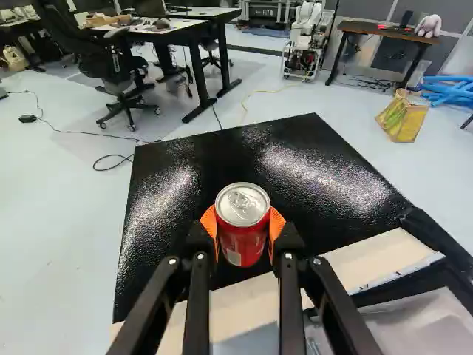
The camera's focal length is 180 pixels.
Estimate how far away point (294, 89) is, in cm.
243.9
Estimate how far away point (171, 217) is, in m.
0.289
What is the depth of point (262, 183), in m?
0.331
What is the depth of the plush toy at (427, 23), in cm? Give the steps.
Actual size ≈ 22.8 cm
Opposite edges: (427, 15), (427, 38)
Size in the image = 38 − 15 = 23 px
Depth = focal length × actual size ÷ size in the image = 180 × 22.8 ÷ 23 = 178.4 cm
